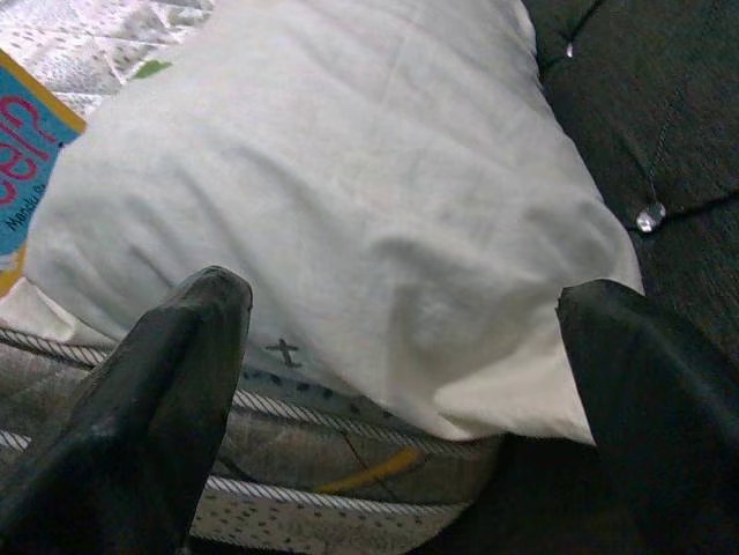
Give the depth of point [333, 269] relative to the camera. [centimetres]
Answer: Looks like 22.2 cm.
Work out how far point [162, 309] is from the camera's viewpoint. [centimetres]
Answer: About 7.7 cm.
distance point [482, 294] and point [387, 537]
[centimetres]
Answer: My estimate is 25.8 cm.
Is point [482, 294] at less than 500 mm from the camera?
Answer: Yes
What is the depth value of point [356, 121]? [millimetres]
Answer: Looks like 246 mm.
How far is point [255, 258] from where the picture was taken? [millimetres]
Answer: Looks like 229 mm.
